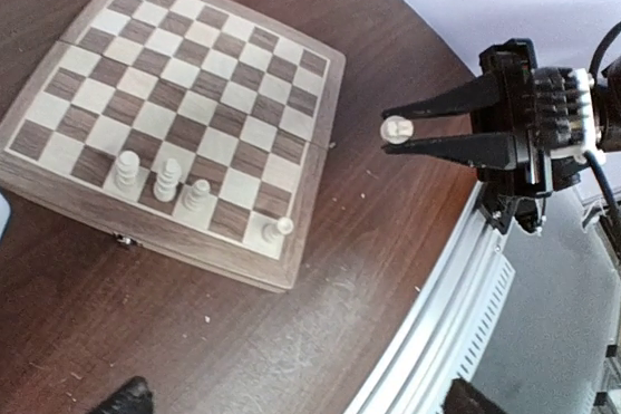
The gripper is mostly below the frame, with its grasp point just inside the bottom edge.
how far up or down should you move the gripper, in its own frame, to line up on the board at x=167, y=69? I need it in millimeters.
73mm up.
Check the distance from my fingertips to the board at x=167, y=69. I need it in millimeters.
319mm.
